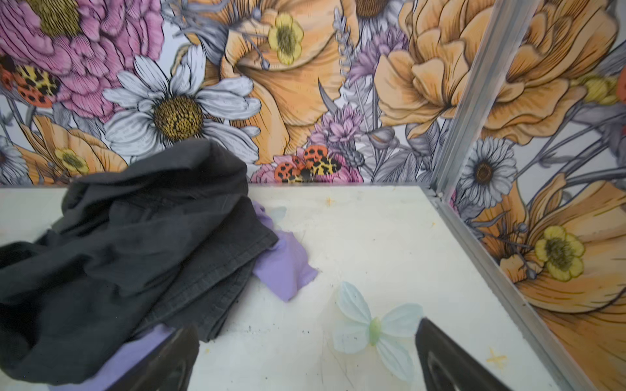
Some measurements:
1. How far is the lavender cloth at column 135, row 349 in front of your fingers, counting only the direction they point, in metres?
0.072
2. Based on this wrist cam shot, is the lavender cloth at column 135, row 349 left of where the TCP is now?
Yes
